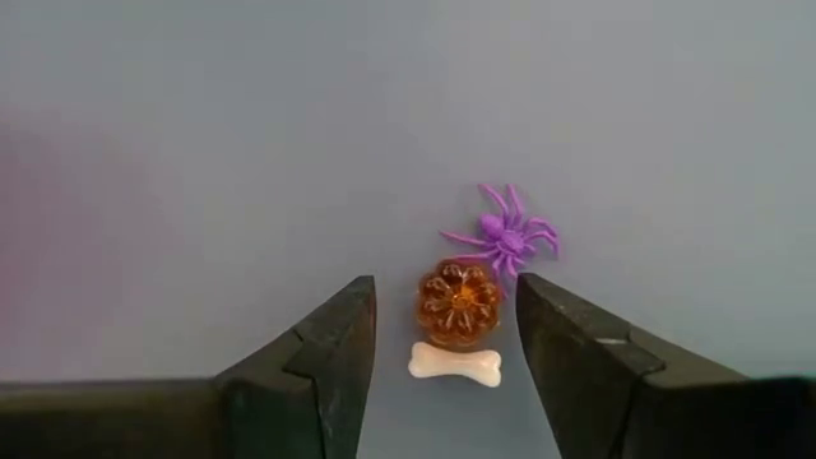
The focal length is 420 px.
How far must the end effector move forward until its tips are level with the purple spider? 1.5 cm more.
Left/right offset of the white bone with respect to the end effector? Roughly 0.3 cm left for the white bone.
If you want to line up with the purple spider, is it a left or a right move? The answer is right.
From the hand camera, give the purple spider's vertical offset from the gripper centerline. Jog 1.3 cm up.
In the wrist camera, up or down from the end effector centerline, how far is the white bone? Around 1.6 cm down, I think.
